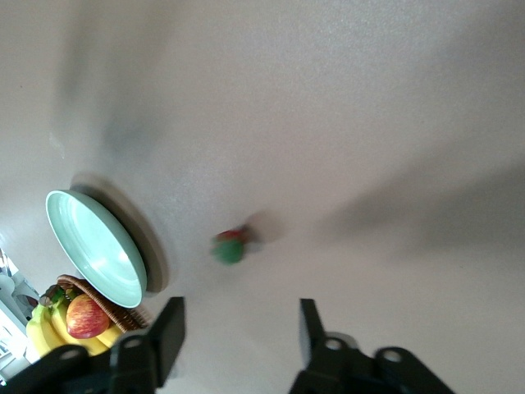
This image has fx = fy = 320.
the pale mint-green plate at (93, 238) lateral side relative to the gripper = left
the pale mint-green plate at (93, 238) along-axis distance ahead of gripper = 300 millimeters
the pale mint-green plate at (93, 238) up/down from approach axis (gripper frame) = 34 millimeters down
